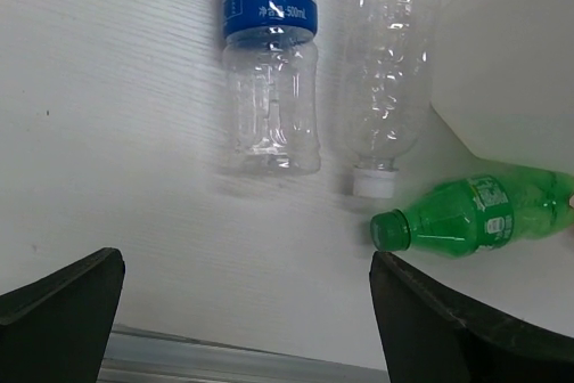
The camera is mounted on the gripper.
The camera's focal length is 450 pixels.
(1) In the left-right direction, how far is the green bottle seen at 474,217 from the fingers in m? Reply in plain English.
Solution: Should be 0.158 meters right.
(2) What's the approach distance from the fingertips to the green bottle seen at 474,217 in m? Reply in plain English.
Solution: 0.117 meters forward.
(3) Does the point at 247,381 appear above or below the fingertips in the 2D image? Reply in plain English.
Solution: In the 2D image, the point at 247,381 is below the fingertips.
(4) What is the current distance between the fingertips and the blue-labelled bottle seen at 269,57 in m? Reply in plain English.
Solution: Estimated at 0.201 meters.
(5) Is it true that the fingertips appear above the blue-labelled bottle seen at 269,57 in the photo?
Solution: No.
